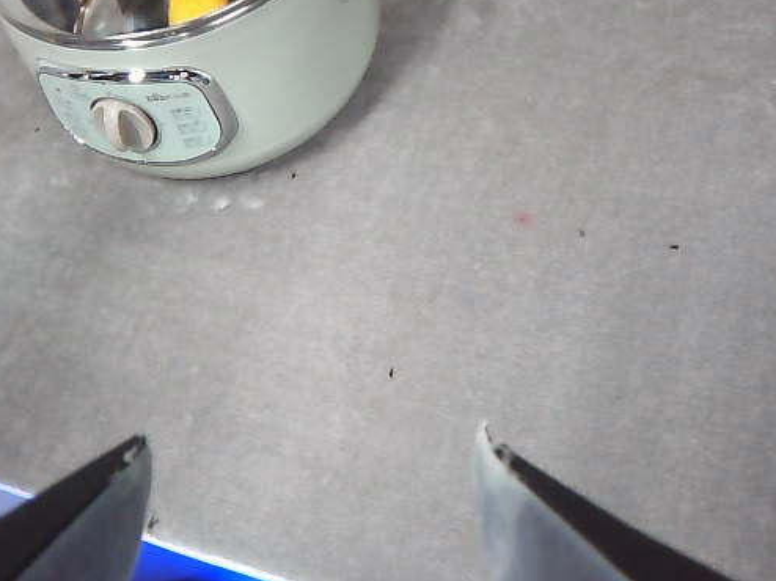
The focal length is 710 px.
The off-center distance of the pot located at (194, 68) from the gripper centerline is 7.2 centimeters to the left.
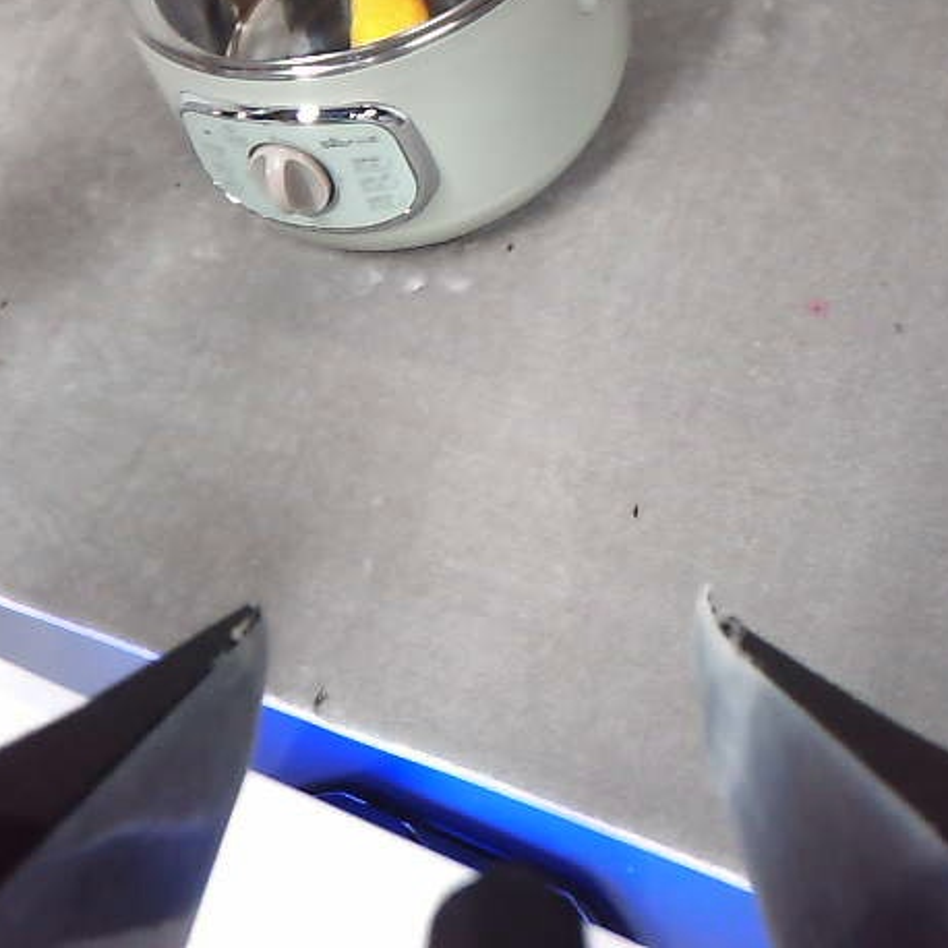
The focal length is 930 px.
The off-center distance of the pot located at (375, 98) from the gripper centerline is 5.0 centimeters to the left.
